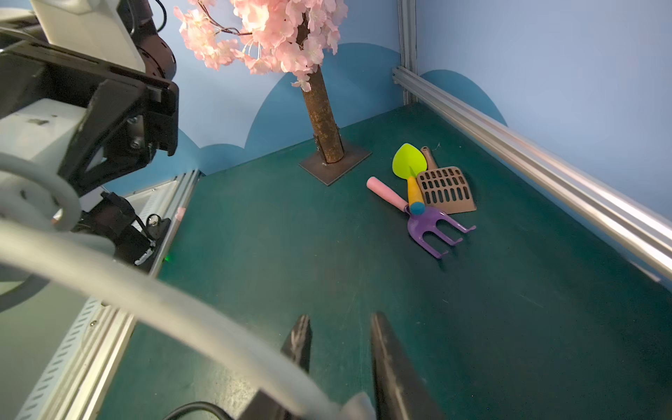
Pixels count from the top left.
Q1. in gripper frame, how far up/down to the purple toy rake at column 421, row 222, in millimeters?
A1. 129mm down

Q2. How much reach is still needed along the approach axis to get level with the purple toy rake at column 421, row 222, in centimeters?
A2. approx. 28.2cm

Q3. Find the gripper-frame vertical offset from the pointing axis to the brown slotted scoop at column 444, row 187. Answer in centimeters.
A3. 9.1cm down

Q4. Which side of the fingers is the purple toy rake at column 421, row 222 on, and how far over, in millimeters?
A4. 142mm right

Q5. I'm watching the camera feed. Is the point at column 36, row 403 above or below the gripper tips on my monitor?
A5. below

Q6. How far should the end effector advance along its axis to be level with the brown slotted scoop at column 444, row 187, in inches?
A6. approx. 13.1in

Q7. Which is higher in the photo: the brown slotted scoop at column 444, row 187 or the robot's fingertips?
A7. the brown slotted scoop at column 444, row 187

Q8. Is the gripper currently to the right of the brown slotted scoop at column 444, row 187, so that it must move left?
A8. no

